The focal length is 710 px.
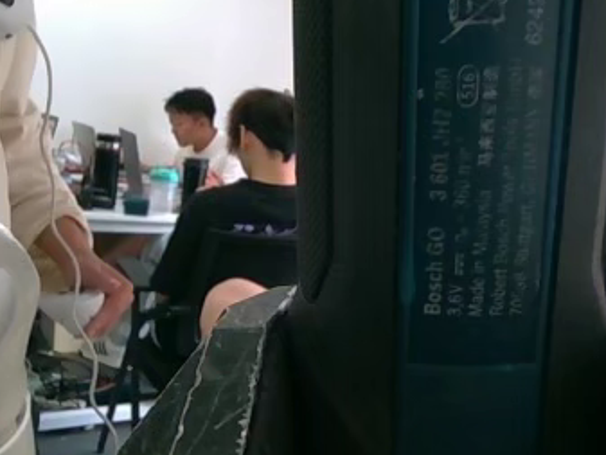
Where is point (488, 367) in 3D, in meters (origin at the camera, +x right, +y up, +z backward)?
(0.019, -0.014, -0.069)

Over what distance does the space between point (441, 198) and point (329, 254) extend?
1.3cm

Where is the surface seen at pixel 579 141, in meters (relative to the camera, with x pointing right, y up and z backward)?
(0.026, 0.008, -0.063)

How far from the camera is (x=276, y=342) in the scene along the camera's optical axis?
0.263 ft

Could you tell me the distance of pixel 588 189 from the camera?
0.065m

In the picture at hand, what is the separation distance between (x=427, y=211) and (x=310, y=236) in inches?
0.54

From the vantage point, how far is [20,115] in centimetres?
93.4

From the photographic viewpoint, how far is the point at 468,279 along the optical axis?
0.066m

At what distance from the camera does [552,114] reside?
0.062 meters

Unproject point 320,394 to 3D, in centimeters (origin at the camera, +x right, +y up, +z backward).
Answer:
(0.2, -1.8, -7.7)

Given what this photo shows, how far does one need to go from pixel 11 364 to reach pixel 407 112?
0.275 metres

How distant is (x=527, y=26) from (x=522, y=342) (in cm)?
3.0

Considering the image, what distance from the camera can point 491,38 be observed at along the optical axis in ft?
0.198

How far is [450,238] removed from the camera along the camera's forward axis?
0.214 ft

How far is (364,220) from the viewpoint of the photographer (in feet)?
0.222

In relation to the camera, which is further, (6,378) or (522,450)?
(6,378)

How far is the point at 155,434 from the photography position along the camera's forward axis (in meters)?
0.066

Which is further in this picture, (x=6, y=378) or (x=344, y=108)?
(x=6, y=378)

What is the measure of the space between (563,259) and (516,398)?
0.050 ft

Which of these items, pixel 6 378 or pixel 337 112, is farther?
pixel 6 378
